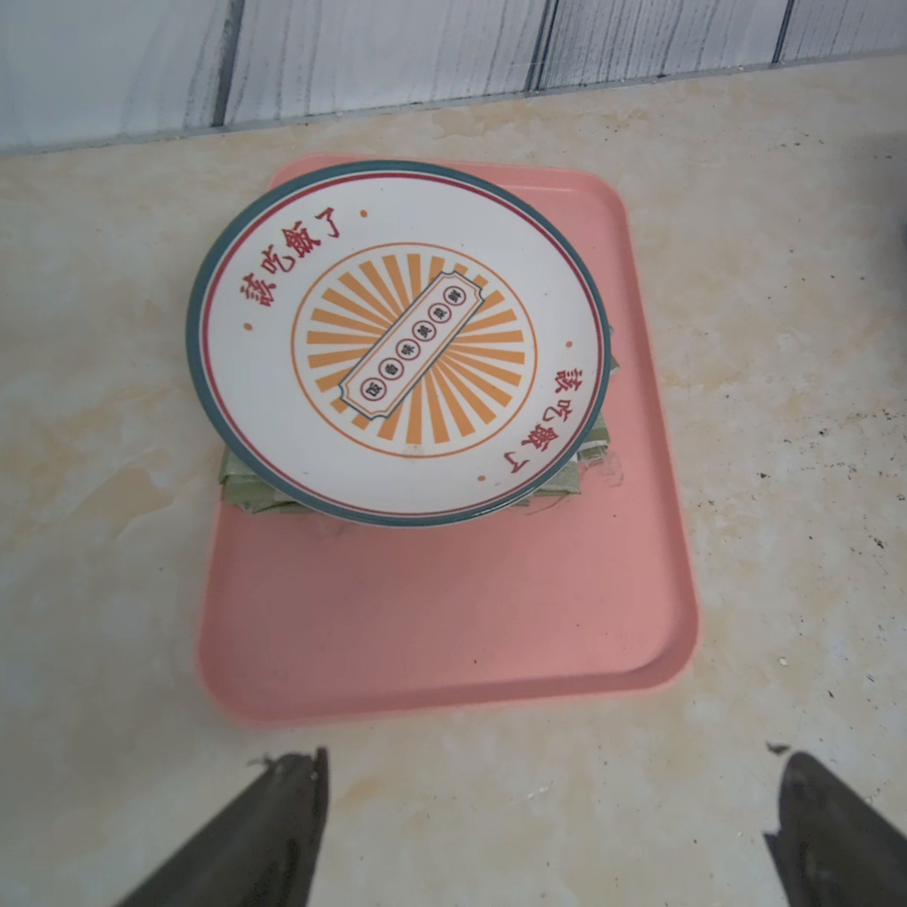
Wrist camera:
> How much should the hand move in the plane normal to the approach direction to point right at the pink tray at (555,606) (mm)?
Move 12 mm to the right and 70 mm down.
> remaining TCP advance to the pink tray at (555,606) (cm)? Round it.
Roughly 12 cm.
